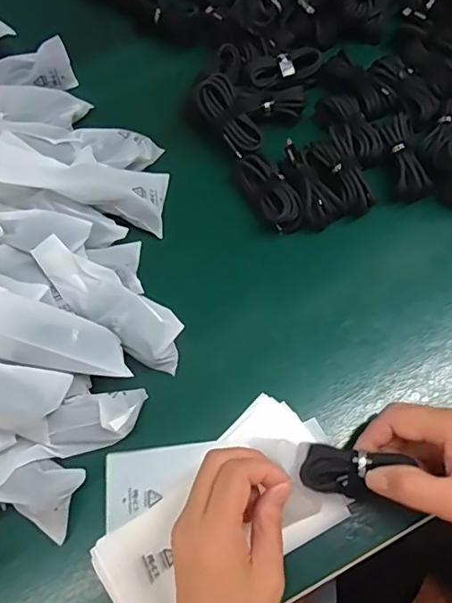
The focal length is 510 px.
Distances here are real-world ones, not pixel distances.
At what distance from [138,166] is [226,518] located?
308mm

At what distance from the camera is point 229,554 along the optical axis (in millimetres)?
287

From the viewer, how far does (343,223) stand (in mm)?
449

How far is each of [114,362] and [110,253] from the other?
0.10 meters

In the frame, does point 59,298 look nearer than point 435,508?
No

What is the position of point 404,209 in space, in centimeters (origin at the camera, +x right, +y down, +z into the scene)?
(15.5, -8.0, 44.3)

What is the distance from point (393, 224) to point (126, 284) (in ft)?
0.77

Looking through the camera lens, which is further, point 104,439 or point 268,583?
point 104,439

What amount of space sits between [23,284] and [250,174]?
0.690 ft

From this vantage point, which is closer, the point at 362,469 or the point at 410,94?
the point at 362,469

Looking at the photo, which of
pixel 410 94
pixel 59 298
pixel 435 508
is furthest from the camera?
pixel 410 94

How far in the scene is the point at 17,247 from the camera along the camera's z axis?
408 millimetres

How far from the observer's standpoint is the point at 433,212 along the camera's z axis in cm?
44.0

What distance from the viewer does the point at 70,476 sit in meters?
0.37

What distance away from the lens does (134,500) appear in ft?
1.23

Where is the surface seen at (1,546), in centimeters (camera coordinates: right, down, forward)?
(-16.8, 18.3, 38.6)

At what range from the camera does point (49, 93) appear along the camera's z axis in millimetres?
479

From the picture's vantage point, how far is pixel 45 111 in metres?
0.47

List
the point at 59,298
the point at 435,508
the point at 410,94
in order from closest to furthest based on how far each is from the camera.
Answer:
1. the point at 435,508
2. the point at 59,298
3. the point at 410,94

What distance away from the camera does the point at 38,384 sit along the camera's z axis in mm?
371

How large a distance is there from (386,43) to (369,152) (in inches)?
5.68

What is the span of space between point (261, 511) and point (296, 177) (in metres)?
0.27

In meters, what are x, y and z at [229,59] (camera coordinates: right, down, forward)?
(0.003, -0.234, 0.489)
